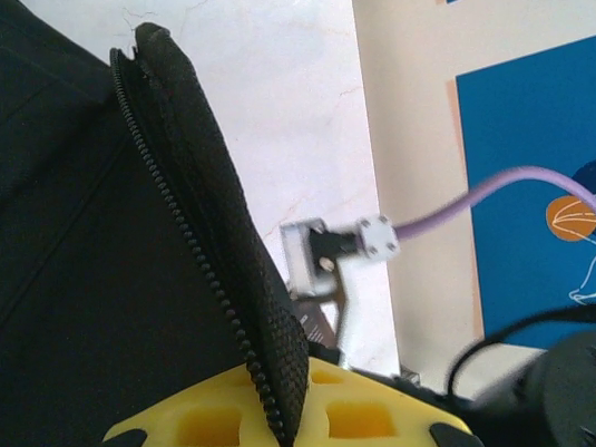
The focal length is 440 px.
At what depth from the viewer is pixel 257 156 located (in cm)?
54.5

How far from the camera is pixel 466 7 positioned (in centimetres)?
65.6

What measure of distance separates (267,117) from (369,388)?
515 millimetres

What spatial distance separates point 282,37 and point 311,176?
193mm

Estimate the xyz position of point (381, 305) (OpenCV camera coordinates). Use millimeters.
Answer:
(136, 135, 725)

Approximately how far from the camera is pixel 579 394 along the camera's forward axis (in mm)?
132

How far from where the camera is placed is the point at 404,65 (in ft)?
2.397

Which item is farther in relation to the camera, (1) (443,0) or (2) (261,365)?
(1) (443,0)

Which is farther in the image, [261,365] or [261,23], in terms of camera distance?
[261,23]

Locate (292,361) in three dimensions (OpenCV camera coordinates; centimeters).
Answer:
(-0.1, 2.2, 7.0)

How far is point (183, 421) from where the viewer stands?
68 mm

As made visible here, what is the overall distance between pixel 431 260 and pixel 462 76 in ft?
0.980

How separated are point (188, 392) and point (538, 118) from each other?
668 millimetres

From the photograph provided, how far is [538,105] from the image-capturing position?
612 mm

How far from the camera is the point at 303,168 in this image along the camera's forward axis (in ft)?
1.988

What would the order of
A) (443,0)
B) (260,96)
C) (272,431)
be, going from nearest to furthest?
(272,431) < (260,96) < (443,0)

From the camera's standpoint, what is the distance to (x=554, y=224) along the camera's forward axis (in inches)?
24.44

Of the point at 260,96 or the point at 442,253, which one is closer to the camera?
the point at 260,96

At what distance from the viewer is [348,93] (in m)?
0.689

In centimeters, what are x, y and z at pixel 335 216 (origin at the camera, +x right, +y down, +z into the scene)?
(5.5, -1.0, 65.2)

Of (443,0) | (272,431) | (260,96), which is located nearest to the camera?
(272,431)

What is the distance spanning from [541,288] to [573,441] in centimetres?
58.9

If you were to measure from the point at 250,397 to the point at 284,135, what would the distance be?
20.83 inches
